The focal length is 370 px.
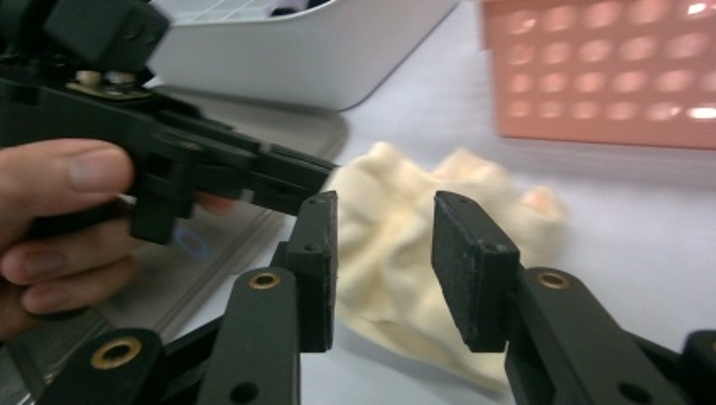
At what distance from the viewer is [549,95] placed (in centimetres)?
18.0

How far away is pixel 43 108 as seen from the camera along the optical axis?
12.4 cm

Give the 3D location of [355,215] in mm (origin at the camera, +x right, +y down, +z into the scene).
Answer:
(-1, 5, 146)

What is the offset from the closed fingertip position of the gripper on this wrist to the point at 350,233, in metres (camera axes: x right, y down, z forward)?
(-0.011, 0.006, 0.032)

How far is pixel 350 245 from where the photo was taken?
14.3 centimetres

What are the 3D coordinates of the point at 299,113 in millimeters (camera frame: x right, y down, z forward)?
(-45, -70, 291)

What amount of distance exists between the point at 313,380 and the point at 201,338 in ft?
0.32

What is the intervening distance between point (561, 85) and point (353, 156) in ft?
0.41

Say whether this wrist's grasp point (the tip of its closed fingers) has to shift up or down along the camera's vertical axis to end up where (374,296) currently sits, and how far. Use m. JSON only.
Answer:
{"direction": "down", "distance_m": 0.027}

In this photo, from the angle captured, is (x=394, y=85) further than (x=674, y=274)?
Yes

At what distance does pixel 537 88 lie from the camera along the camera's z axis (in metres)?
0.18

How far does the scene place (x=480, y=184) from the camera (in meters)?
0.13

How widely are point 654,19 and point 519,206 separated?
0.301 feet

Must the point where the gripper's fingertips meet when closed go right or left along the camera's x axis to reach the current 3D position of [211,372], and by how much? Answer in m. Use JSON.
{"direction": "left", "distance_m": 0.028}

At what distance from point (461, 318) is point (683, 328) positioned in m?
0.10

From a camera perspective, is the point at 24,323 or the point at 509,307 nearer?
the point at 509,307

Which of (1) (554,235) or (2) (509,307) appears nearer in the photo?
(2) (509,307)

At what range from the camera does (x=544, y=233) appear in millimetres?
125

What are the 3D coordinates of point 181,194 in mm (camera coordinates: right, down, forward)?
(-66, -3, 137)

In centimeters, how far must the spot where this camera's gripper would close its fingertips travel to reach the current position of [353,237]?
3.4

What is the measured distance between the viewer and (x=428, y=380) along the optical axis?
5.38 inches

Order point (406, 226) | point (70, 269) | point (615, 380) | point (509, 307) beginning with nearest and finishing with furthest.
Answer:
point (615, 380), point (509, 307), point (406, 226), point (70, 269)

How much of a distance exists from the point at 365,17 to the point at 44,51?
0.601 ft

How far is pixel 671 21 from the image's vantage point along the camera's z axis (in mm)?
137

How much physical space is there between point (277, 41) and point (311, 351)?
0.752 ft

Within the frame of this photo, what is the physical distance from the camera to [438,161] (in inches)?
8.51

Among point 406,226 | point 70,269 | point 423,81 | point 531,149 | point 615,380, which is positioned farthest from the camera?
point 423,81
